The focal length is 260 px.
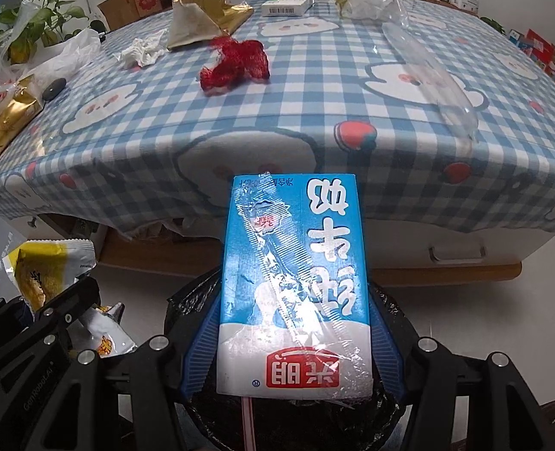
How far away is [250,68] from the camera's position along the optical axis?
0.613ft

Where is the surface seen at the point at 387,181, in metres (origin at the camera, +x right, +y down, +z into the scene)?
(0.076, -0.031, 0.171)

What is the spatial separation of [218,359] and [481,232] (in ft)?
1.170

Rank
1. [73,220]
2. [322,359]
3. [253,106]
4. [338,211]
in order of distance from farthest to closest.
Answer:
1. [73,220]
2. [253,106]
3. [338,211]
4. [322,359]

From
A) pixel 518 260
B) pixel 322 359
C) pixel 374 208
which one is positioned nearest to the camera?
pixel 322 359

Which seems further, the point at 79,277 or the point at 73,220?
the point at 73,220

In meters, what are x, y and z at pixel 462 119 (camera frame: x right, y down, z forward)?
(0.137, -0.081, 0.151)

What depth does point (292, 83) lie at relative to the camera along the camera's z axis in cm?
18.7

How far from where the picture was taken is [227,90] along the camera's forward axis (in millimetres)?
192

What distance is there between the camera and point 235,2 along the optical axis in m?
0.317

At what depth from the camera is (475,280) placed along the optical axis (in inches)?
14.55

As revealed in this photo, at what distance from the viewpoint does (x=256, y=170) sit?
7.05 inches

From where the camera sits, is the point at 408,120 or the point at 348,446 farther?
the point at 348,446

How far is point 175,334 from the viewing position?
0.081 metres

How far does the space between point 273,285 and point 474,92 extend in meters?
0.246

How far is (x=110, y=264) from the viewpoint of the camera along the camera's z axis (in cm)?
47.9

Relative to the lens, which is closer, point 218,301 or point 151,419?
point 151,419

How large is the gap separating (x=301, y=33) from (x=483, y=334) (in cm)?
70.2

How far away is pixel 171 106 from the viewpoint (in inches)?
7.62

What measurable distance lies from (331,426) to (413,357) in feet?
0.987

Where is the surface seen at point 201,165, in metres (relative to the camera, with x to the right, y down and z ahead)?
(-0.054, -0.042, 0.180)

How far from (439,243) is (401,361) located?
1.035 ft

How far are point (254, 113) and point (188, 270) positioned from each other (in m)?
0.352
